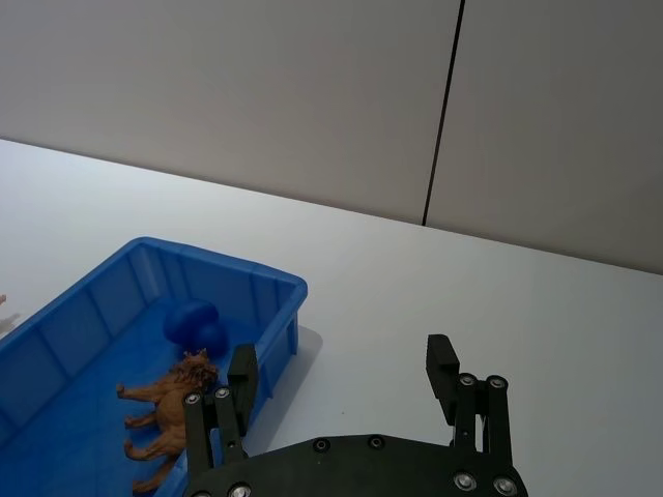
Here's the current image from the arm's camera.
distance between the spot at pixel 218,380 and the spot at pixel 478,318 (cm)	25.1
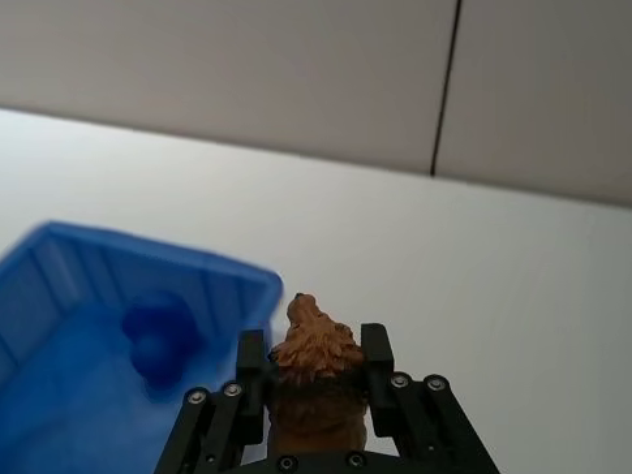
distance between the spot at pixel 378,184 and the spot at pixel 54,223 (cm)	28.1
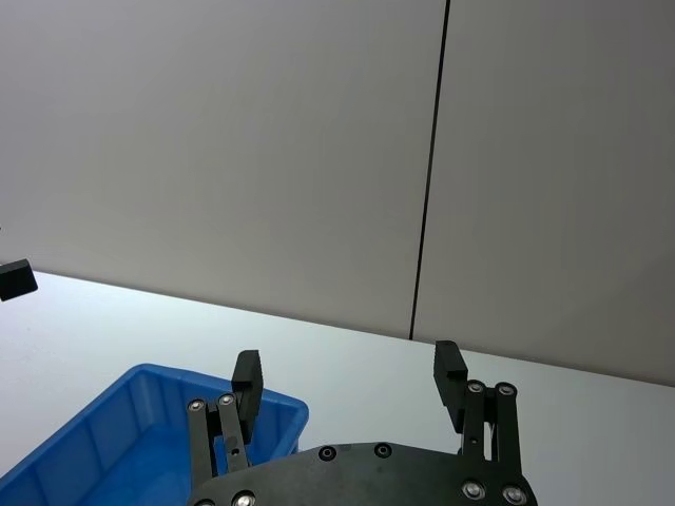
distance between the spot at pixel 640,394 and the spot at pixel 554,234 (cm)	21.1
